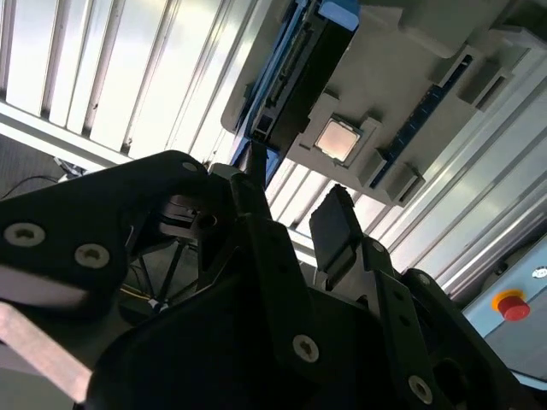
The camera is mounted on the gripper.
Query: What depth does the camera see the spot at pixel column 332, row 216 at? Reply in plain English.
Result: The spot at pixel column 332, row 216 is at a depth of 5.6 in.
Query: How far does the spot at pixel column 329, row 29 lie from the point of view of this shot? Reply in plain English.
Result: In camera coordinates, the spot at pixel column 329, row 29 has a depth of 5.8 in.
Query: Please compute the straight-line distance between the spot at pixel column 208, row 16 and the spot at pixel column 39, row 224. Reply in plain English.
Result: The spot at pixel column 39, row 224 lies at a distance from the spot at pixel column 208, row 16 of about 10.6 in.
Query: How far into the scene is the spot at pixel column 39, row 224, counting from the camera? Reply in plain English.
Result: The spot at pixel column 39, row 224 is at a depth of 2.6 in.
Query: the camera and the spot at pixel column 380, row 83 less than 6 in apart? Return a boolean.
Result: False
